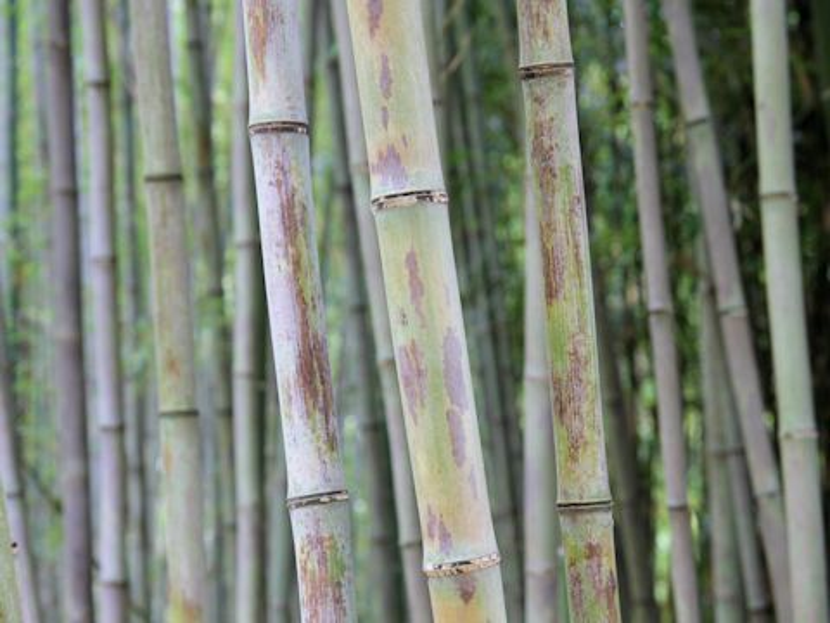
### please estimate depth for the bamboo ring joint at [462, 566]
(Unit: meters) Just the number.
1.96

### Tell me the actual length of the bamboo ring joint at [462, 566]. (Unit: meters) Just the number.
0.07

